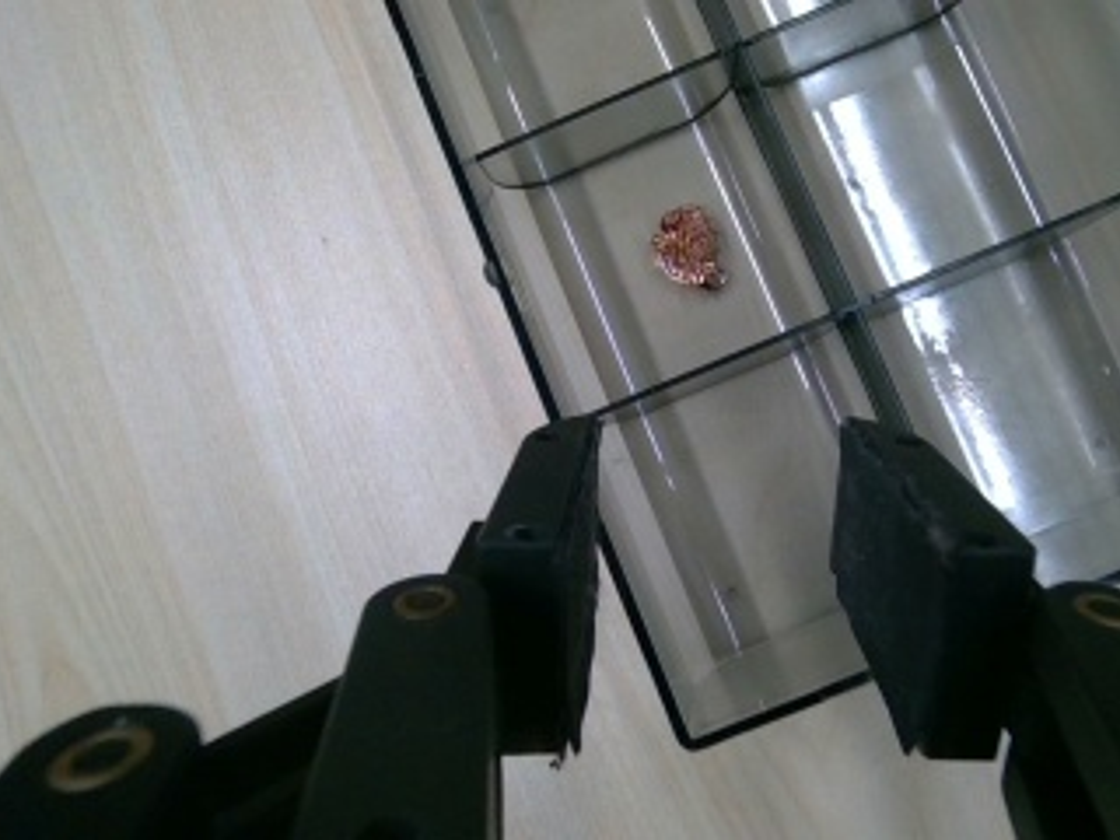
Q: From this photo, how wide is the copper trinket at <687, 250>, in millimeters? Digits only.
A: 15
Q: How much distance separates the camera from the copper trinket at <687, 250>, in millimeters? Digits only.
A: 177
